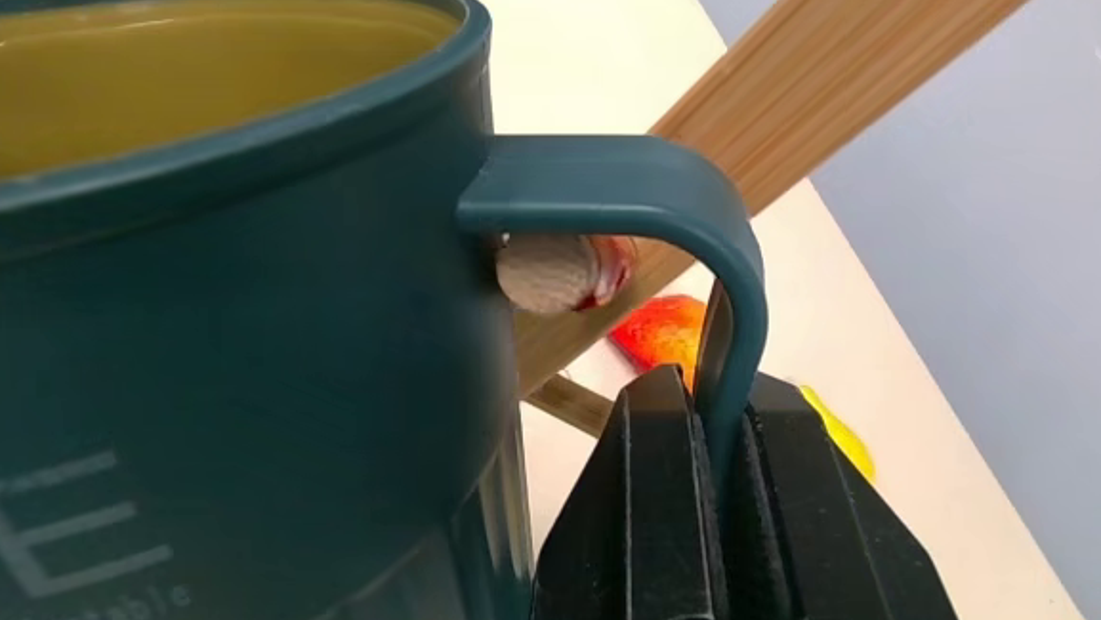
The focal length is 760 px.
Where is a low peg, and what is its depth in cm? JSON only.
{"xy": [550, 273], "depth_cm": 8.0}
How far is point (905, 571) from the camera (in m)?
0.06
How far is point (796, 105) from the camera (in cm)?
11.9
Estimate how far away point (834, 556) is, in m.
0.06
